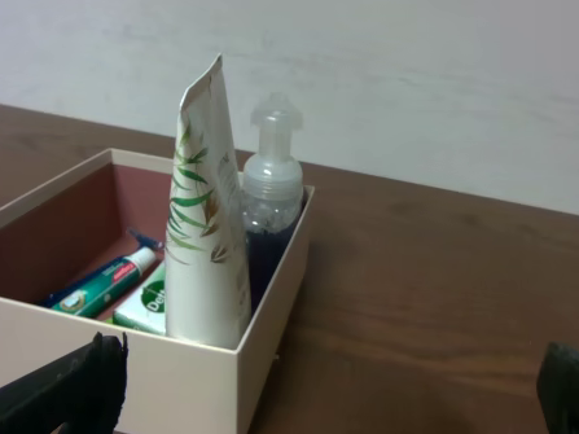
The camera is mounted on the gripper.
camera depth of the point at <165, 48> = 23.3 in
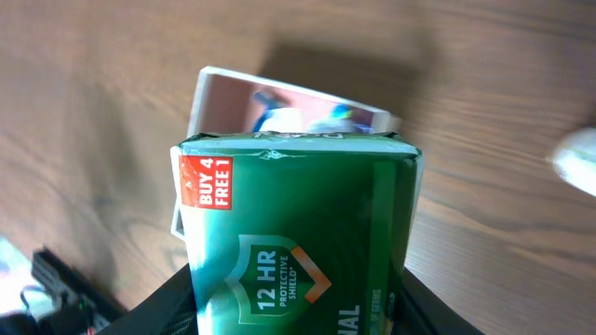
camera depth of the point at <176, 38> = 17.2 in
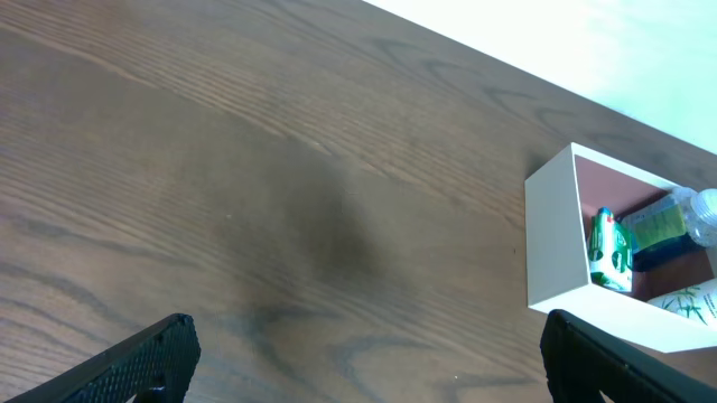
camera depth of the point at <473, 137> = 20.9 in
